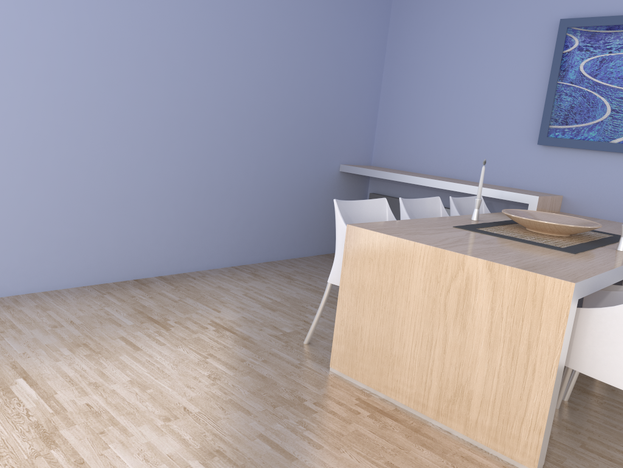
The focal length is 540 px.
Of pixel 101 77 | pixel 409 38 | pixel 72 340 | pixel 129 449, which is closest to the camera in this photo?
pixel 129 449

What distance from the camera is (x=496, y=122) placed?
4358 millimetres

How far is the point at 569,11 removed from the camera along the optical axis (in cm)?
393

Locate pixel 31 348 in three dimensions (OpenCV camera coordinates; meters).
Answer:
(-1.29, 0.53, 2.49)

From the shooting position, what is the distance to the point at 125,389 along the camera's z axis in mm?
2218

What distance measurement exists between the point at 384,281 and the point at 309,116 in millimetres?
2516

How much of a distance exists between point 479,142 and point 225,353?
2.89m

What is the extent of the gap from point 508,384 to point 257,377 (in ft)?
3.54

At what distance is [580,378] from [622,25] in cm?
240

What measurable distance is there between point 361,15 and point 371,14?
0.14 m

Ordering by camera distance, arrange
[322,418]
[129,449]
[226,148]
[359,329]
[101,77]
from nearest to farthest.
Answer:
[129,449]
[322,418]
[359,329]
[101,77]
[226,148]

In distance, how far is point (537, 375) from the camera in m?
1.90

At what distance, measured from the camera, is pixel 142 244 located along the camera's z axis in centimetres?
365

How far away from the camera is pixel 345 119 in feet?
15.9

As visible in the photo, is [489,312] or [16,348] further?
[16,348]

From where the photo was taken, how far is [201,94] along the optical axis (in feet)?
12.3

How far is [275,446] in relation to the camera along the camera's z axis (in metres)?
1.93

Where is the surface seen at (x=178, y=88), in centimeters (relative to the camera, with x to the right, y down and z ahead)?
(-89, -97, 360)

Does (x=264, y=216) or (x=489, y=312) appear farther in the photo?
(x=264, y=216)

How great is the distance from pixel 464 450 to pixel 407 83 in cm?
362

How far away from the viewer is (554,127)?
3982 mm

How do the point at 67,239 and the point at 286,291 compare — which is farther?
the point at 286,291

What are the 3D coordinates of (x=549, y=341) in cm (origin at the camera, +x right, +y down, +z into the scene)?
(82, 37, 186)
